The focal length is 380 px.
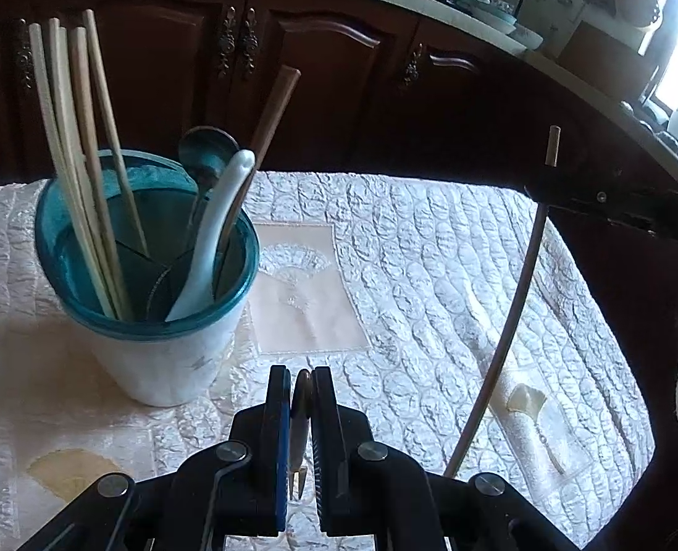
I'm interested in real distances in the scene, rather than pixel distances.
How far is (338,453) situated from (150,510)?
44mm

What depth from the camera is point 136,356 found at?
16.4cm

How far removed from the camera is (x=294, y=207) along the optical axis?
1.196 ft

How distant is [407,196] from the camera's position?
0.43 metres

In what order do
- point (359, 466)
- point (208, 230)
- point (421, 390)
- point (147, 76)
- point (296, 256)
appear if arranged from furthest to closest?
1. point (147, 76)
2. point (296, 256)
3. point (421, 390)
4. point (208, 230)
5. point (359, 466)

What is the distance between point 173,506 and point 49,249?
0.15m

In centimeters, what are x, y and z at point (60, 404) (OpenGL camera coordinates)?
(-19.0, -8.9, -20.0)

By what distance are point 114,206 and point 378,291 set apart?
0.822 feet

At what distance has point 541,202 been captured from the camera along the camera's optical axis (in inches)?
6.43

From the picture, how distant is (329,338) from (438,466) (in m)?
0.14

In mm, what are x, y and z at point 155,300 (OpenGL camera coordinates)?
(-97, -13, -186)

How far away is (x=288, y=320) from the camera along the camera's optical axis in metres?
0.32

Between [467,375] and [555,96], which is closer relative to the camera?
[467,375]

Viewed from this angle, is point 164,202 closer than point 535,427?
Yes

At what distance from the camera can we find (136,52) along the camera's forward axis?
0.54 metres

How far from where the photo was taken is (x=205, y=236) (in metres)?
0.20

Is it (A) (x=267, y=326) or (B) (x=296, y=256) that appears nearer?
(A) (x=267, y=326)

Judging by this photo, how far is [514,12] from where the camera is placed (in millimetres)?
1111

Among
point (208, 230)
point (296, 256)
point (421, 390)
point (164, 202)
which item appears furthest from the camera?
point (296, 256)

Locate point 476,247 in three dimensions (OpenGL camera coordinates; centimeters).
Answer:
(17.3, 3.6, -45.6)

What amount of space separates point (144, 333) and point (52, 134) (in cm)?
11.6

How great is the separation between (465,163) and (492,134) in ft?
0.46

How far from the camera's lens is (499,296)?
430mm
